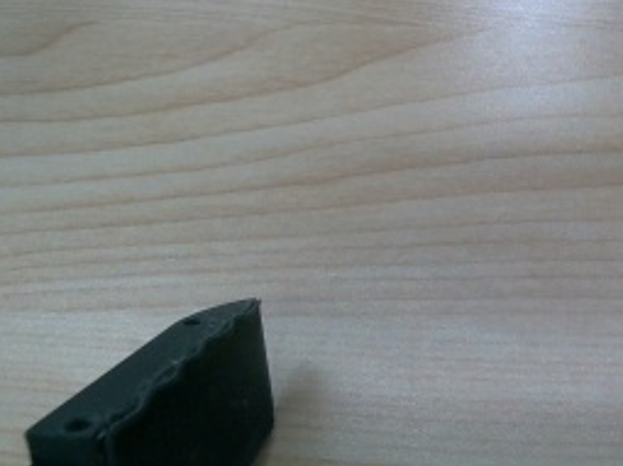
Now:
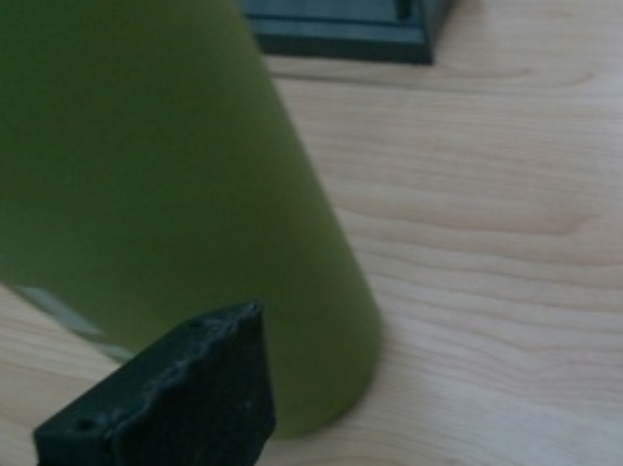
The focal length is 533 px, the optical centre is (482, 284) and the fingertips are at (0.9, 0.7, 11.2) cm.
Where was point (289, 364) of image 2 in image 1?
out of view
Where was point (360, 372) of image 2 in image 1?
out of view
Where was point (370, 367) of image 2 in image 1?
out of view
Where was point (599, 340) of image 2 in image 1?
[47, 195]
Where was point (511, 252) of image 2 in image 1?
out of view
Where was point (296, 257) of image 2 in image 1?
out of view
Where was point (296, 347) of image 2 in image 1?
out of view
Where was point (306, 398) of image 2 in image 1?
out of view
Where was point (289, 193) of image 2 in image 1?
out of view
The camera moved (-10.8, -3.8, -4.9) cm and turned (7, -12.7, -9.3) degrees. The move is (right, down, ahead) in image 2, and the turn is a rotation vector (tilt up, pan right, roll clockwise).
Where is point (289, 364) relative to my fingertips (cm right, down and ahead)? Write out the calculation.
Match in image 1: out of view, so can't triangulate
Depth ≈ 14.3 cm
Right of the camera = (x − centre x) × depth / focal length = (289 − 482) × 14.3 / 533 = -5.2 cm
Down from the camera = (y − centre y) × depth / focal length = (364 − 284) × 14.3 / 533 = 2.1 cm
Offset = (right, down, depth) − fingertips = (-5.2, 2.1, 14.3) − (0.9, 0.7, 11.2) = (-6.1, 1.4, 3.1) cm
Between the fingers? no
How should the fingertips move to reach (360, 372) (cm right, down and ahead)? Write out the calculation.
Match in image 1: out of view, so can't triangulate
Depth ≈ 17.4 cm
Right of the camera = (x − centre x) × depth / focal length = (360 − 482) × 17.4 / 533 = -4.0 cm
Down from the camera = (y − centre y) × depth / focal length = (372 − 284) × 17.4 / 533 = 2.9 cm
Offset = (right, down, depth) − fingertips = (-4.0, 2.9, 17.4) − (0.9, 0.7, 11.2) = (-4.9, 2.2, 6.2) cm
Between the fingers? no
